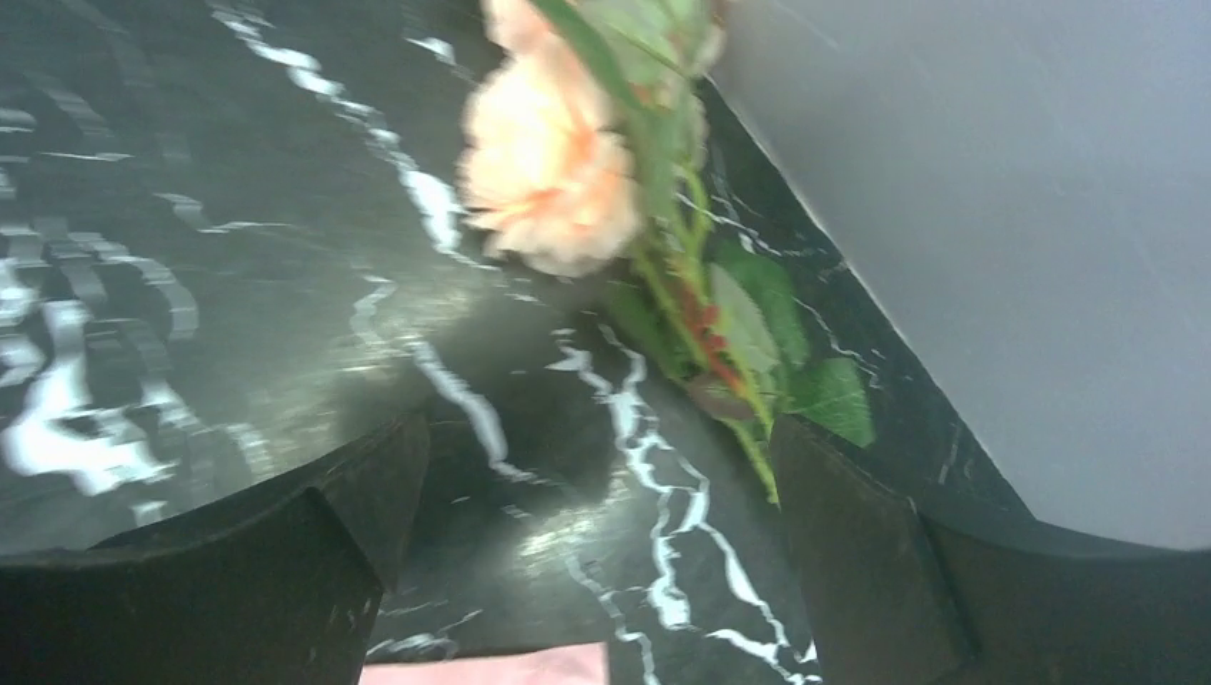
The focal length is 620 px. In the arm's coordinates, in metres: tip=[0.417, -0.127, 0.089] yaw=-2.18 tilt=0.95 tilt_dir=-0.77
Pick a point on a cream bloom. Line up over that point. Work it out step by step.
Cream bloom: at (544, 164)
Where the gripper would land: (555, 415)
Gap right in the image ~ -0.011 m
Gap up in the image ~ 0.069 m
Image right, in the arm's axes = (cos(yaw), sin(yaw)) = (cos(-2.18), sin(-2.18)) = (-0.572, -0.820)
Image up, in the arm's axes = (-sin(yaw), cos(yaw)) = (0.820, -0.572)
Move = gap right * image right + gap up * image up = -0.011 * (-0.572, -0.820) + 0.069 * (0.820, -0.572) = (0.063, -0.030) m
Target = tip + move = (0.417, -0.127) + (0.063, -0.030) = (0.480, -0.157) m
Length of the move = sqrt(0.063**2 + (-0.030)**2) = 0.070 m
Lined up before the move (within 0.02 m)? 0.070 >= 0.02, so no
